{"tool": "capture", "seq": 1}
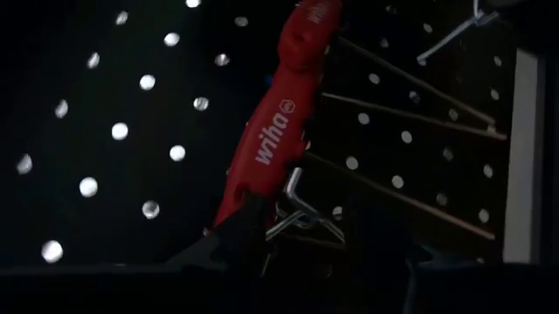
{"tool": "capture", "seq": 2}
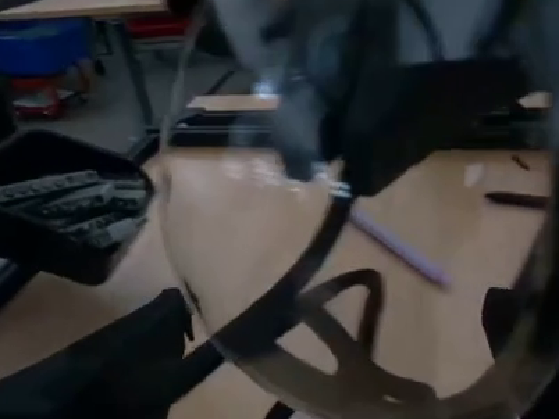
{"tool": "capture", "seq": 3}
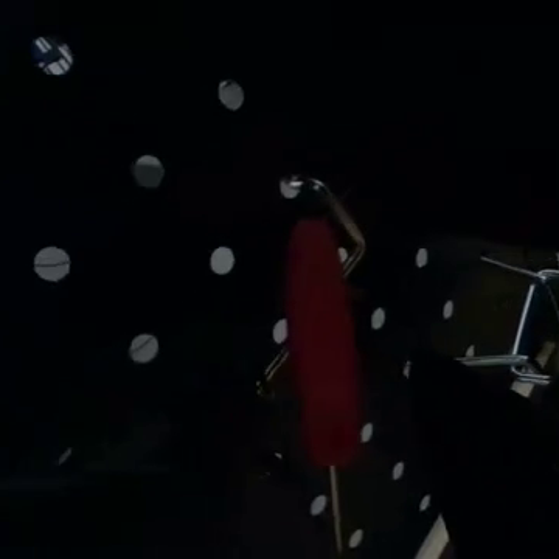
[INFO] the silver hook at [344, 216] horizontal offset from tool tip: right 0.9 cm
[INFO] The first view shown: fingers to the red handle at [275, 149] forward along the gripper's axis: 2.0 cm
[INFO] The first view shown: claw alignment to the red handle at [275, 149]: left 1.3 cm, up 1.8 cm
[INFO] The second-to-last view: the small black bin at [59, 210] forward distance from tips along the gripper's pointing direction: 20.0 cm
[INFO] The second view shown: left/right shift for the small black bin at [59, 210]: left 17.6 cm
